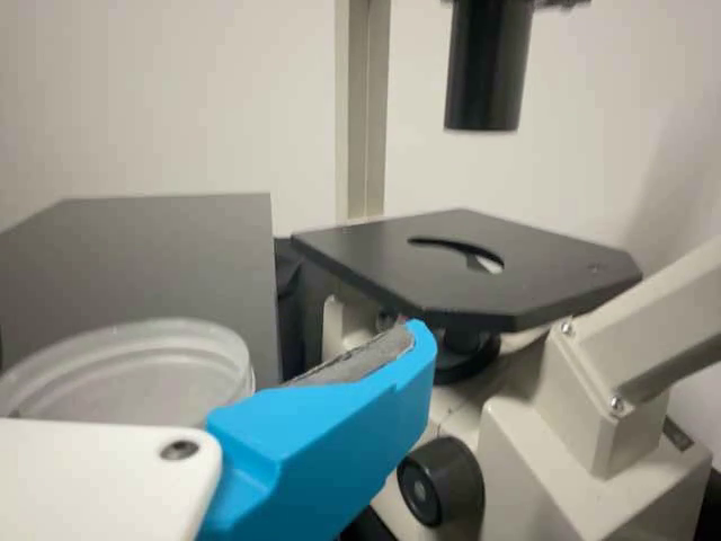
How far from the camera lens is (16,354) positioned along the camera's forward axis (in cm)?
25.3

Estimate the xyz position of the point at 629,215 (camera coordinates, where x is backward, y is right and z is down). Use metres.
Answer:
(-0.660, 0.357, -0.071)

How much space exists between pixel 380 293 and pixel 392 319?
4.1cm

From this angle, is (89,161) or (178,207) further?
(89,161)

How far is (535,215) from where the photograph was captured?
0.812 meters

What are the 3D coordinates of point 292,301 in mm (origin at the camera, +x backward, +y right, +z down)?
(-641, -90, 42)

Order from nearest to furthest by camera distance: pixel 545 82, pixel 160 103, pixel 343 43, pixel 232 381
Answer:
1. pixel 232 381
2. pixel 343 43
3. pixel 545 82
4. pixel 160 103

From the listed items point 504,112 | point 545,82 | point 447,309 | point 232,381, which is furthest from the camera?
point 545,82

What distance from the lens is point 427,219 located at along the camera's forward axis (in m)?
0.412

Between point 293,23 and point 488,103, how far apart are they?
70.5 centimetres

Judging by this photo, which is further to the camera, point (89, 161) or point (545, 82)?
point (89, 161)

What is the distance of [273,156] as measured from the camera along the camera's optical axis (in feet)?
3.120

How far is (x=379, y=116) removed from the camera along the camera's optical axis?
411mm

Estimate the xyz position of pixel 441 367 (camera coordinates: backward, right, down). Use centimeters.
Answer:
(-31.6, 5.1, 6.4)

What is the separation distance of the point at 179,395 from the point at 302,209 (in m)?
0.805

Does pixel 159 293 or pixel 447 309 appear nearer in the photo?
pixel 447 309

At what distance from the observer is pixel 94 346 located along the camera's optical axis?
224 millimetres

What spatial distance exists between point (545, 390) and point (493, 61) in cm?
18.3

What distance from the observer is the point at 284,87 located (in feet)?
2.979

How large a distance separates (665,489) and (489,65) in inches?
9.43

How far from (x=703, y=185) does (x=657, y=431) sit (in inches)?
16.20

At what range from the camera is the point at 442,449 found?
280 mm

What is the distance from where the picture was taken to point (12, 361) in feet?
0.810
